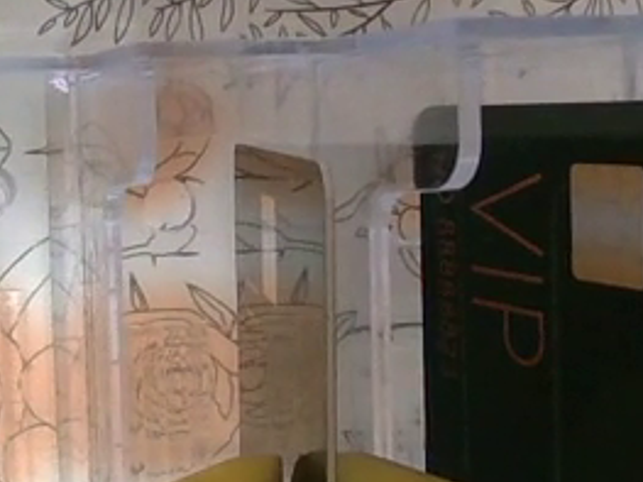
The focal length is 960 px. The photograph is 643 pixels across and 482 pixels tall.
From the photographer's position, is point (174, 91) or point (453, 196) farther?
point (174, 91)

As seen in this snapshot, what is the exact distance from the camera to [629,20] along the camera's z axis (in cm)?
16.4

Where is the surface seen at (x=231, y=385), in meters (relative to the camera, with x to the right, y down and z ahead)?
(-0.014, 0.022, 0.153)

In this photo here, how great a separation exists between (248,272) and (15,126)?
41 mm

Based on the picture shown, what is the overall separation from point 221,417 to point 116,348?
0.065 ft

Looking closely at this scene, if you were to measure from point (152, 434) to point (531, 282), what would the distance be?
0.08 meters

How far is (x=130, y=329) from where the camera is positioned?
0.485 ft

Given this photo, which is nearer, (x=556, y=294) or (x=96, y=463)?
(x=556, y=294)

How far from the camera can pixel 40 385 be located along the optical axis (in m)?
0.14

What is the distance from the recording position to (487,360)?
98 mm

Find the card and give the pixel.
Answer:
(279, 280)

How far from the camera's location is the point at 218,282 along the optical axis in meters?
0.15

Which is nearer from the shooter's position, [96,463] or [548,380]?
[548,380]

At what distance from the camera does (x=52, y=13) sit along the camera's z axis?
0.14 metres

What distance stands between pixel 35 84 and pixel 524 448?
0.287 ft

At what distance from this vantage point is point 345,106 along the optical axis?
0.489 feet

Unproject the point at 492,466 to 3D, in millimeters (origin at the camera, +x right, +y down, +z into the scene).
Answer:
(17, 22, 99)

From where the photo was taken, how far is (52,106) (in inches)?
5.53
